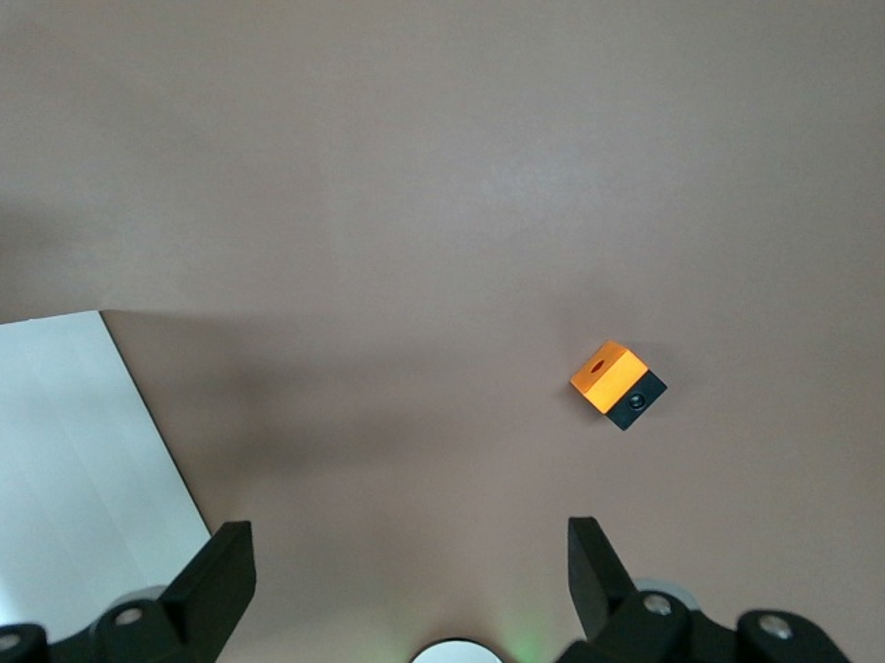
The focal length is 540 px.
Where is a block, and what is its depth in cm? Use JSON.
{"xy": [616, 380], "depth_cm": 59.1}
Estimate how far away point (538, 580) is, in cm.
71.1
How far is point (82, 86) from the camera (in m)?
0.623
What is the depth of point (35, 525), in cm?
46.5
